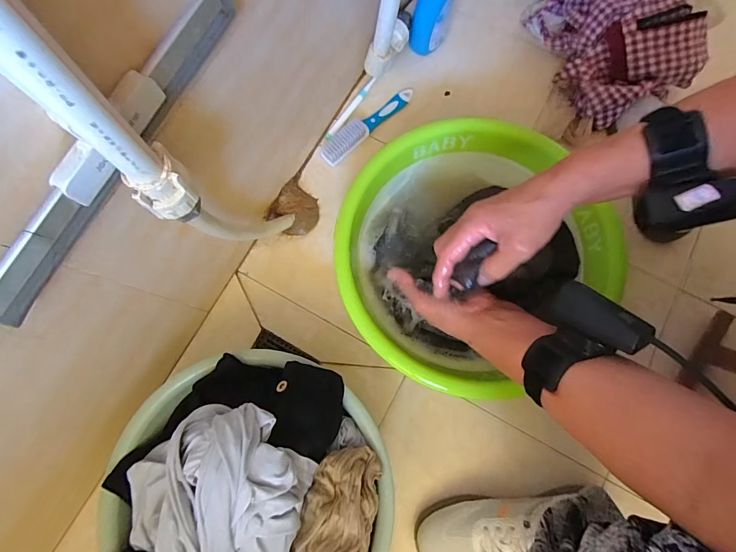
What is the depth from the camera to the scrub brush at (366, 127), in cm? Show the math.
Edge pixels: (324, 162), (409, 88)
True size across the view ≈ 18.5 cm
Apparent size = sqrt((409 - 324)^2 + (162 - 88)^2) = 113 px
Focal length ≈ 380 px
Distance = focal length * true size / apparent size = 380 * 18.5 / 113 = 62.2 cm
